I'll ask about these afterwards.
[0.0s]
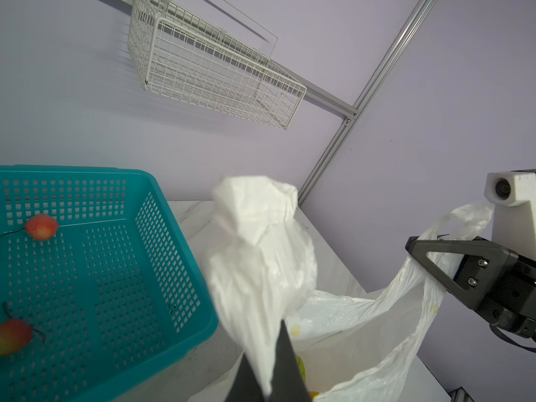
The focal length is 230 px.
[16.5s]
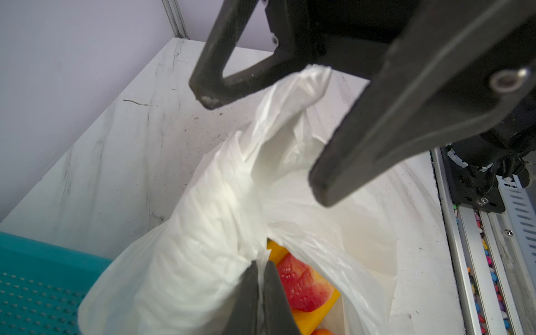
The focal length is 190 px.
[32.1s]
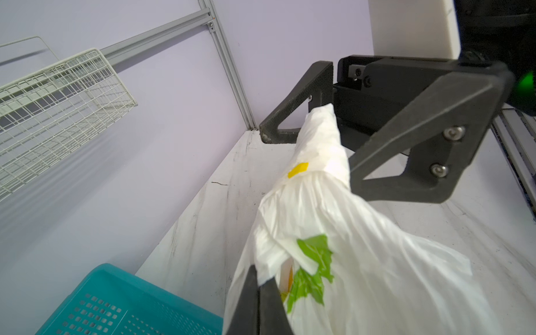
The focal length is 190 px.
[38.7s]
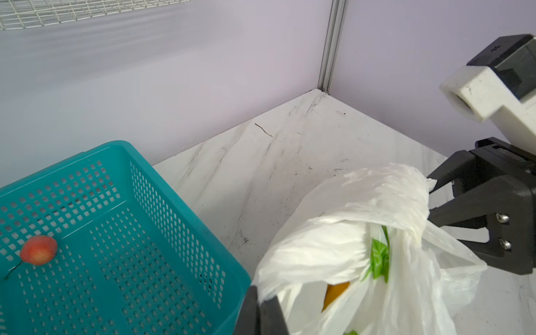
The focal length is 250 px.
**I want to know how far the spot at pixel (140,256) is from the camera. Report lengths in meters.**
0.389

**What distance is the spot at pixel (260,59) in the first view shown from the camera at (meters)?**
0.486

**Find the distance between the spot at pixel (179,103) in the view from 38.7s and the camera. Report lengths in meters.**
0.524

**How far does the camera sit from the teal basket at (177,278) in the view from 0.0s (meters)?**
0.390

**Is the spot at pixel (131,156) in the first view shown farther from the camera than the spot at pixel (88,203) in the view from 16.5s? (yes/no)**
yes

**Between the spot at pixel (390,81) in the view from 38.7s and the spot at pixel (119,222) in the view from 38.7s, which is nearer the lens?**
spot at pixel (119,222) in the view from 38.7s

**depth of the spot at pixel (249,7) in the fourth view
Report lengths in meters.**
0.517

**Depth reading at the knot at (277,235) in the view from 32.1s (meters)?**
0.083

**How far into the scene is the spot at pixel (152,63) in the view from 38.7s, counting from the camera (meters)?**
0.447

